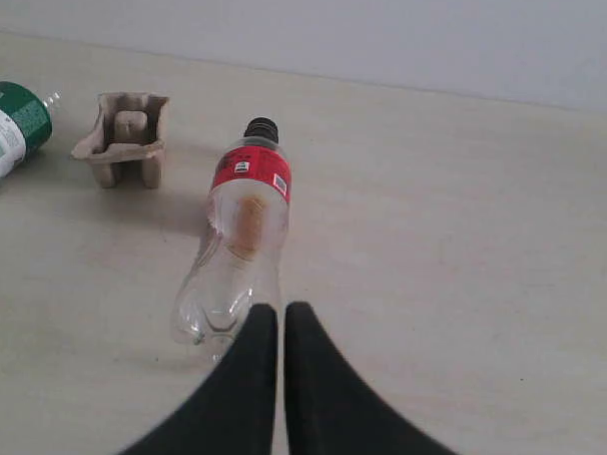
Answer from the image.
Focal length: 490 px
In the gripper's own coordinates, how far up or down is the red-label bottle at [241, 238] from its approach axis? 7.5 centimeters down.
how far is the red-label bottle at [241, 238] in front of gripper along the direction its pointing ~22.7 centimeters.
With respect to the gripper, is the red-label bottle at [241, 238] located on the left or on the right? Left.
